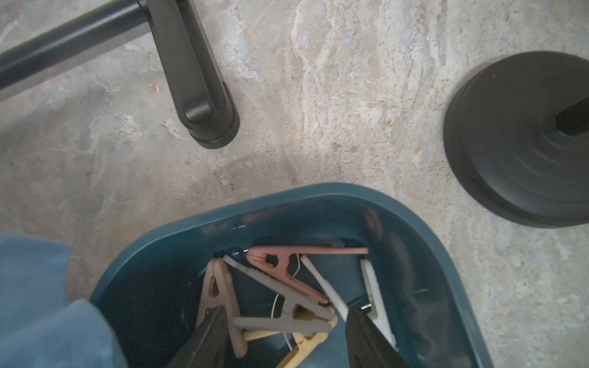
What's the depth of point (179, 173) in this frame? Approximately 18 cm
Range to the clothespins at (287, 290)? Approximately 13 cm
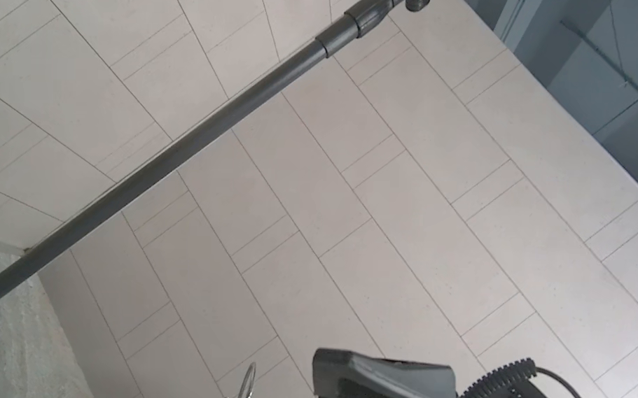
What's the depth of point (57, 363) in this frame? Approximately 67 cm
Range to point (438, 5)? Approximately 94 cm
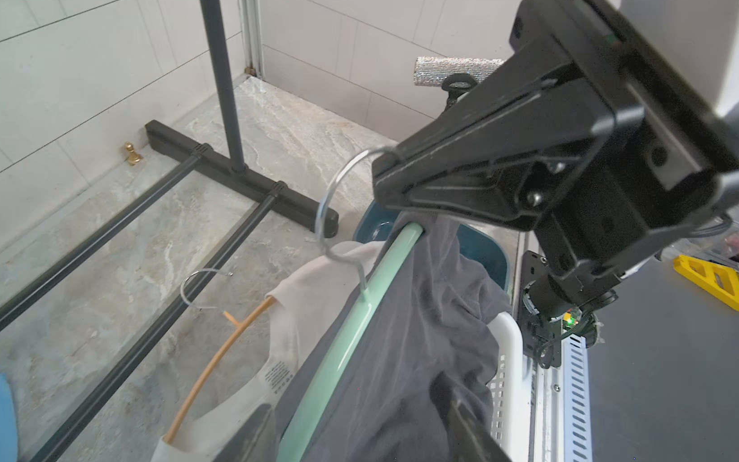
What's the depth of point (357, 79) in this frame? Approximately 71 cm
Range to point (115, 48)? Approximately 46 cm
